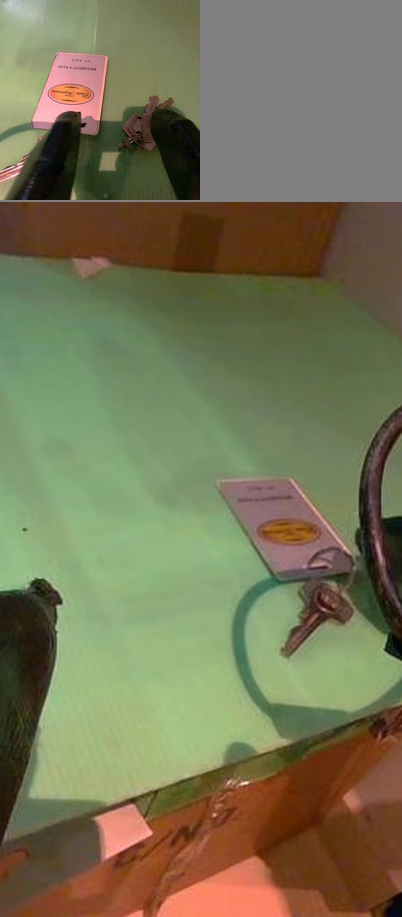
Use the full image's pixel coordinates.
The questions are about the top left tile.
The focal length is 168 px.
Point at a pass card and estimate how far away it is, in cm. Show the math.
Location: (73, 91)
Edges: (43, 88), (103, 95)
Apparent size = √((103 - 43)² + (95 - 88)²) = 60 px
Physical size ≈ 5.6 cm
Depth = focal length · physical size / apparent size = 168 · 5.6 / 60 = 15.7 cm
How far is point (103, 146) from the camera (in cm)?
13.1
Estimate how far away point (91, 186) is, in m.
0.119
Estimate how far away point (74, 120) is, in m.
0.085
